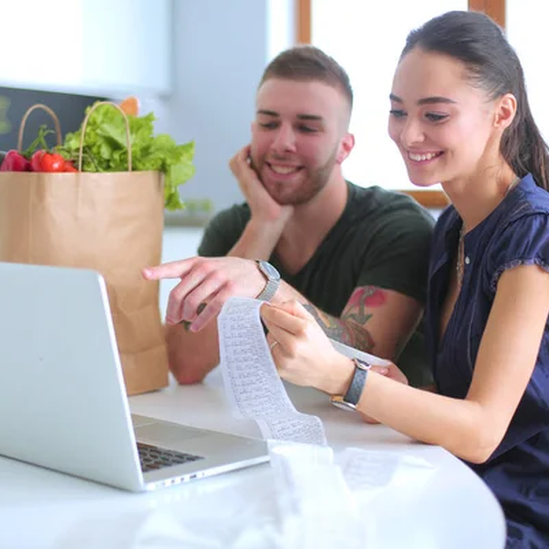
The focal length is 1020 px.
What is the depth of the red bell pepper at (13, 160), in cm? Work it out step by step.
Opposite edges: (0, 167), (30, 167)
Actual span ≈ 4.5 cm
Span in the image = 30 - 0 = 30 px
Distance = focal length · actual span / span in the image = 1020 · 4.5 / 30 = 153.0 cm
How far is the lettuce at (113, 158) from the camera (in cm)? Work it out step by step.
Opposite edges: (59, 148), (183, 204)
Actual span ≈ 20.9 cm
Span in the image = √((183 - 59)² + (204 - 148)²) = 136 px
Distance = focal length · actual span / span in the image = 1020 · 20.9 / 136 = 156.8 cm
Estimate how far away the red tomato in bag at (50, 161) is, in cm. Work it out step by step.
Opposite edges: (30, 160), (66, 161)
Actual span ≈ 5.1 cm
Span in the image = √((66 - 30)² + (161 - 160)²) = 36 px
Distance = focal length · actual span / span in the image = 1020 · 5.1 / 36 = 144.5 cm
